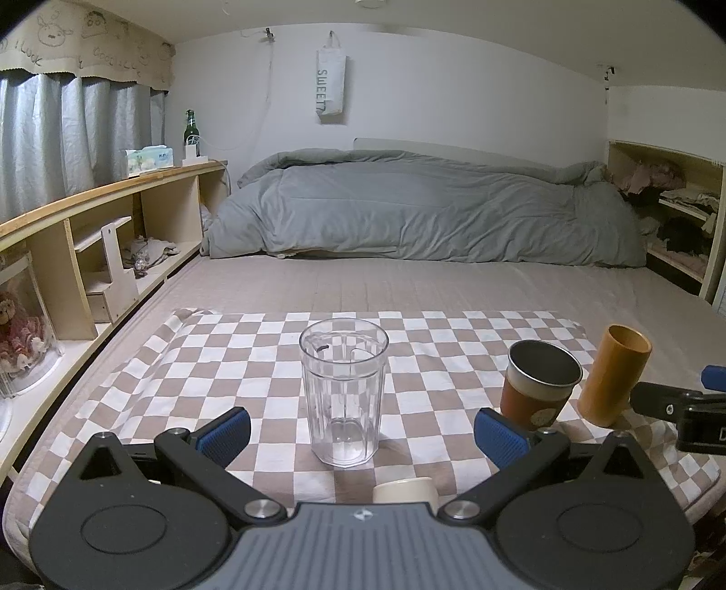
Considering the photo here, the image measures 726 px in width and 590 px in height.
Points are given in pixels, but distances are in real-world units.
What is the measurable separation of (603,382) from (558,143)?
1581 millimetres

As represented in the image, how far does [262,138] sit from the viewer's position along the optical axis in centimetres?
126.1

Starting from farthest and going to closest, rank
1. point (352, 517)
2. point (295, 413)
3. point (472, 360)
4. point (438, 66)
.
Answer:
point (438, 66)
point (472, 360)
point (295, 413)
point (352, 517)

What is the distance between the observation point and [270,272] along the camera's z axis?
0.974 m

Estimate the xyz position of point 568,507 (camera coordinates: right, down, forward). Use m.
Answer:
(0.040, 0.035, 0.051)

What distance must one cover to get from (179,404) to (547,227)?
1354 millimetres

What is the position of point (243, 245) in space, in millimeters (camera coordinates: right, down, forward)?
(-391, -281, 1046)

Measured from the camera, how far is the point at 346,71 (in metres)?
1.143

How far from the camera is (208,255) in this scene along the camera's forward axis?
1051mm

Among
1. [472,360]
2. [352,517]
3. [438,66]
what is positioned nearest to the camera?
[352,517]

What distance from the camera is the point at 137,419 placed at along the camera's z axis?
13.64 inches

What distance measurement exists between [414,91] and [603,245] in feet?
3.467

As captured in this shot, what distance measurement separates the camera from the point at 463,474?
31.3 centimetres

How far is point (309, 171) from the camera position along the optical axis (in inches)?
46.18

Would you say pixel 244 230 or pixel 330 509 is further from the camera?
pixel 244 230

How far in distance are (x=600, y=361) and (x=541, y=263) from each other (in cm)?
96.7

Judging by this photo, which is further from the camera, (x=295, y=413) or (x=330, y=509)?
(x=295, y=413)

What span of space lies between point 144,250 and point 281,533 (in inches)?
41.20

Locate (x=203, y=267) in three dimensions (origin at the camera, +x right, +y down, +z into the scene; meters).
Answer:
(-0.497, -0.195, 0.964)

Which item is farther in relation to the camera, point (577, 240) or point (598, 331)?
point (577, 240)

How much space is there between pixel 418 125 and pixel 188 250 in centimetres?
108.3

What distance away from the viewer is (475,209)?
46.53 inches

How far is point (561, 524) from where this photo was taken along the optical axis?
47 millimetres
